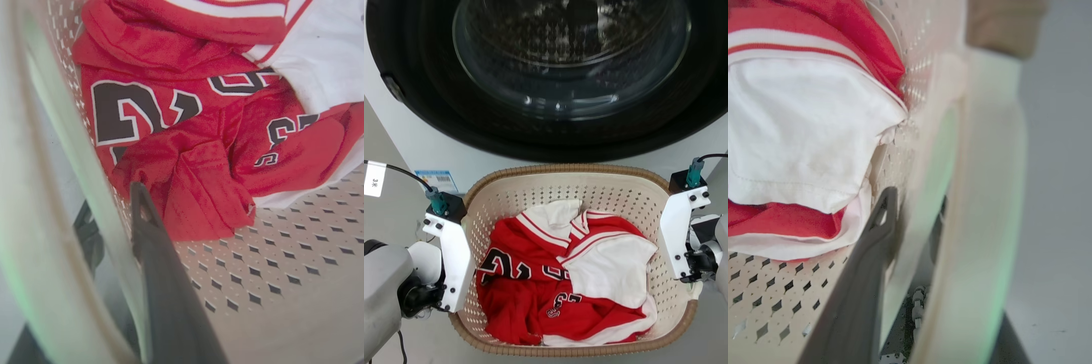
Prompt: Tell me the distance between the camera and the spot at 183,87. Answer in mm.
Response: 209 mm.

Prompt: Tell me the distance between the camera and the spot at 194,189. Answer in mm.
Response: 221 mm.

Prompt: Tell me the distance between the camera and the spot at 285,95. Answer in mm.
Response: 222 mm.

